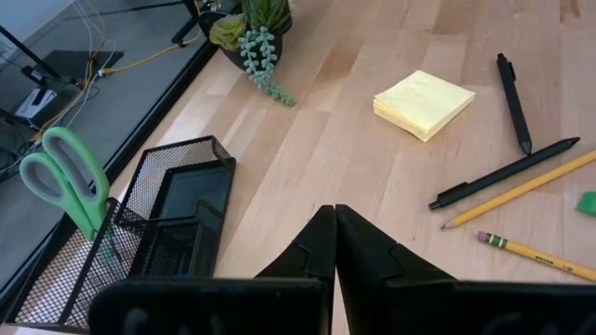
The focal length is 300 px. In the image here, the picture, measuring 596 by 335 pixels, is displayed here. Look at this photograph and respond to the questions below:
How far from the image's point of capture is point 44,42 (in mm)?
3877

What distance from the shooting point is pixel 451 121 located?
0.327 metres

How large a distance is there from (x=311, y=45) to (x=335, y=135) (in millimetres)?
213

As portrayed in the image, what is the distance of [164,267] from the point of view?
0.314 meters

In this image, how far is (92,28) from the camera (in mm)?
3675

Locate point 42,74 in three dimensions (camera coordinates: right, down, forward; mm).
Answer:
(-2488, -923, 2875)

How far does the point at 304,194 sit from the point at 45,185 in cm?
24.3

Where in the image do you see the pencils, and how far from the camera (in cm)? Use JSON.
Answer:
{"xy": [521, 189], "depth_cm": 25.9}

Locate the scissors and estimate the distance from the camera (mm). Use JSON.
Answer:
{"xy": [64, 177], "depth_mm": 259}

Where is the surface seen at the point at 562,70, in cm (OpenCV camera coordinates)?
(28.2, -10.8, 32.1)

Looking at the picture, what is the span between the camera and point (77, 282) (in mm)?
224

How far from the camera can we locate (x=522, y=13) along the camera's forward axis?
1.278ft

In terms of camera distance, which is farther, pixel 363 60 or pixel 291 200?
pixel 363 60

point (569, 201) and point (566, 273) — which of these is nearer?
point (566, 273)

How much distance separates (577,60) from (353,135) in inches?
9.93

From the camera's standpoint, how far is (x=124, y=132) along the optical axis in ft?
7.130

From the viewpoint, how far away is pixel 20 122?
2.633m

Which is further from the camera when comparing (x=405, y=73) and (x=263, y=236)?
(x=405, y=73)

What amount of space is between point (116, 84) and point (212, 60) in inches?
103.68

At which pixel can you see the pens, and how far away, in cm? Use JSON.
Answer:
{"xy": [507, 171], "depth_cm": 26.9}

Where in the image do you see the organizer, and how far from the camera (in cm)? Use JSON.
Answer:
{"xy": [149, 232], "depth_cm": 31.3}
